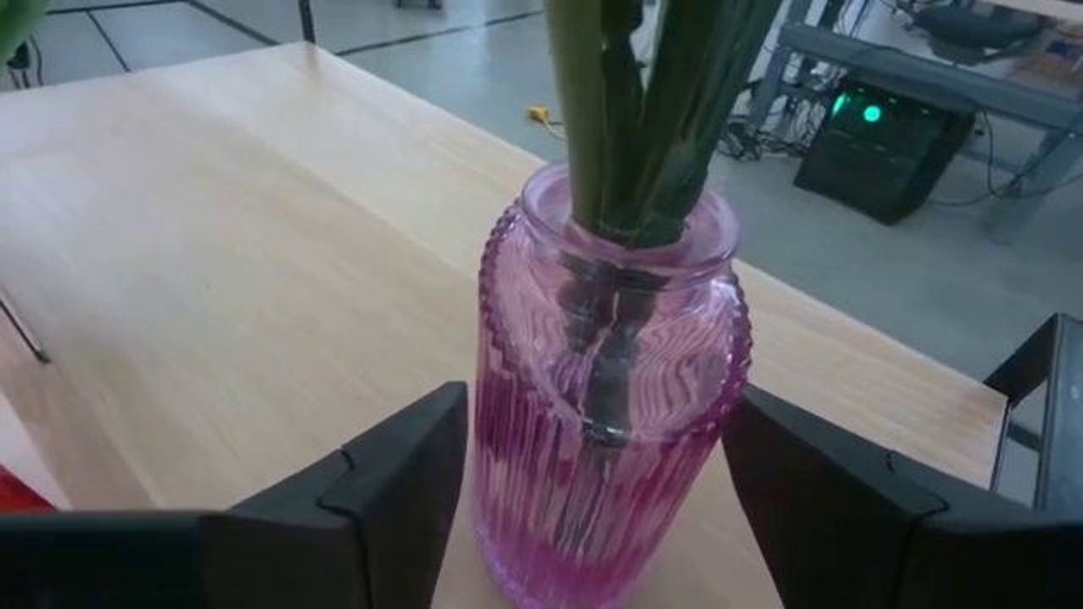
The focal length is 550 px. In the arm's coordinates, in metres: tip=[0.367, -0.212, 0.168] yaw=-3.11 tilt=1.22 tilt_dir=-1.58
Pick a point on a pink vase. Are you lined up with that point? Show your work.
Pink vase: pixel (611, 389)
Spot straight below the gripper: (567, 498)
Error right in the picture ≈ -0.004 m
Error up in the picture ≈ -0.018 m, after correcting for the viewing angle (in raw pixels, the point is above the landing spot)
Picture right, in the arm's axes = (cos(yaw), sin(yaw)) = (cos(-3.11), sin(-3.11)) = (-1.000, -0.032)
Picture up, in the arm's axes = (-sin(yaw), cos(yaw)) = (0.032, -1.000)
Move = error right * picture right + error up * picture up = -0.004 * (-1.000, -0.032) + (-0.018) * (0.032, -1.000) = (0.003, 0.018) m
New position = tip + move = (0.367, -0.212) + (0.003, 0.018) = (0.370, -0.194) m
Distance to move = sqrt(0.003^2 + 0.018^2) = 0.018 m
Lined up (within 0.02 m)? 0.018 < 0.02, so yes
